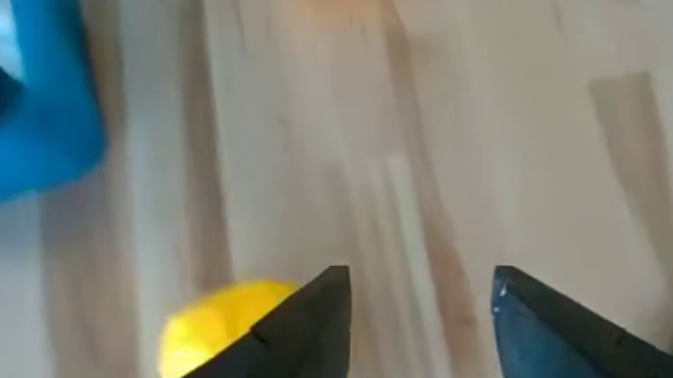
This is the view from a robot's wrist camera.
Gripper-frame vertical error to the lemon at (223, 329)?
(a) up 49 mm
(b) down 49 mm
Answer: b
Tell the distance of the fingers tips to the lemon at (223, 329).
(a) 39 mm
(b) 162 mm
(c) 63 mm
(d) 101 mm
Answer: d
